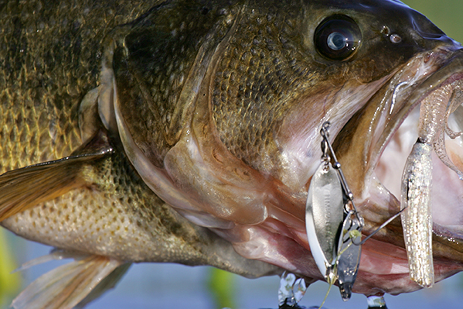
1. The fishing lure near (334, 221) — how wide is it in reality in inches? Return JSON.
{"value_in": 0.9}
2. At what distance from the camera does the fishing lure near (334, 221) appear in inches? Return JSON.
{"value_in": 17.8}
